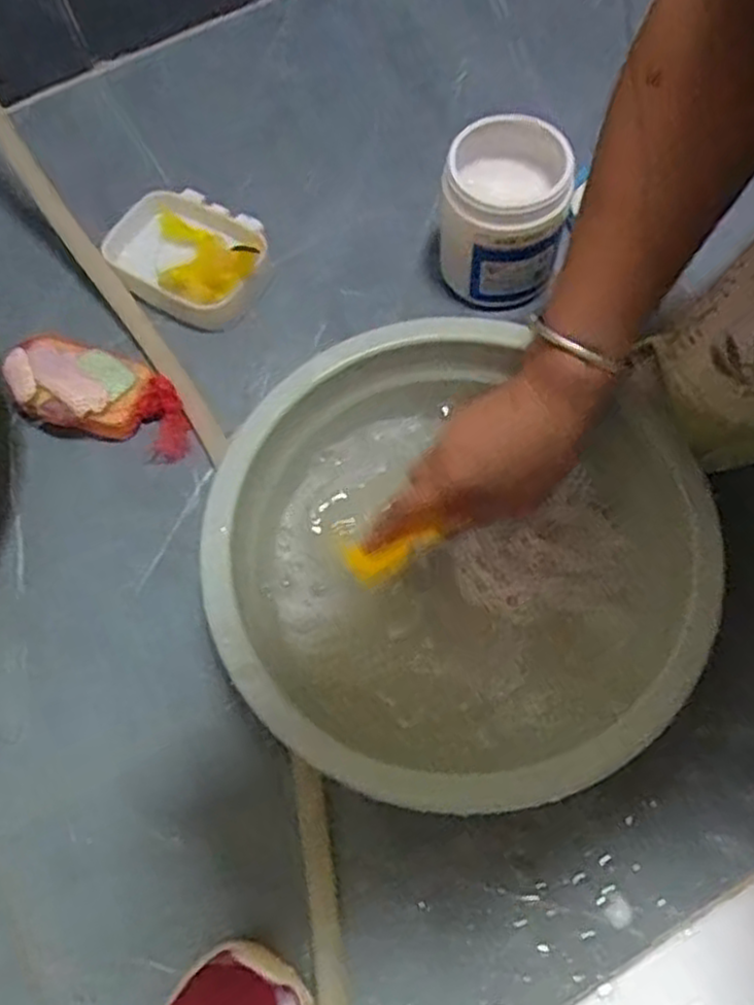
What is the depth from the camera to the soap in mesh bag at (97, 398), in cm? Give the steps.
Opposite edges: (1, 367), (190, 424)
True size parallel to the image plane ≈ 14.7 cm
Apparent size = √((190 - 1)² + (424 - 367)²) = 197 px
Focal length ≈ 760 px
Distance from the camera = focal length · true size / apparent size = 760 · 14.7 / 197 = 56.7 cm
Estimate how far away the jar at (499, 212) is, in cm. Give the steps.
Opposite edges: (523, 114), (479, 310)
True size parallel to the image plane ≈ 14.9 cm
Apparent size = √((523 - 479)² + (310 - 114)²) = 201 px
Distance from the camera = focal length · true size / apparent size = 760 · 14.9 / 201 = 56.3 cm
